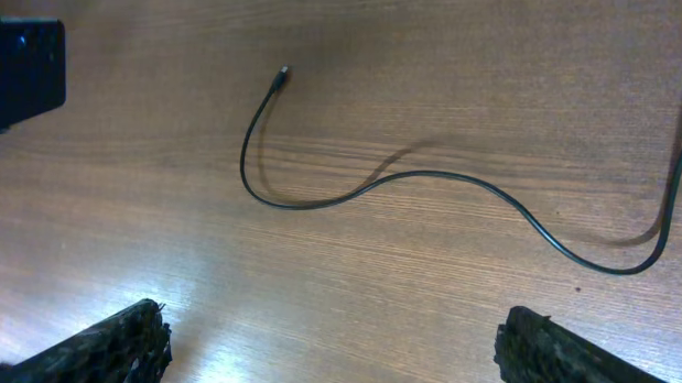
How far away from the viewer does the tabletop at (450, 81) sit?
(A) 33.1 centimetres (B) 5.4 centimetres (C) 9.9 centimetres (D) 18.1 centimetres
(A)
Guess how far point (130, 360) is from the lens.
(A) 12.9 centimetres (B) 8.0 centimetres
(B)
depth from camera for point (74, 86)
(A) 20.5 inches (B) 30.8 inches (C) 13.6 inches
(A)
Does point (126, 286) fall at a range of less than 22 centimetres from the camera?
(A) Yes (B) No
(B)
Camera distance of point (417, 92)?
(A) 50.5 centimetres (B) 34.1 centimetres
(B)
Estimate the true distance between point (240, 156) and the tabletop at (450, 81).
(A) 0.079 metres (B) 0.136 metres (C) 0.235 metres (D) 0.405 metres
(C)
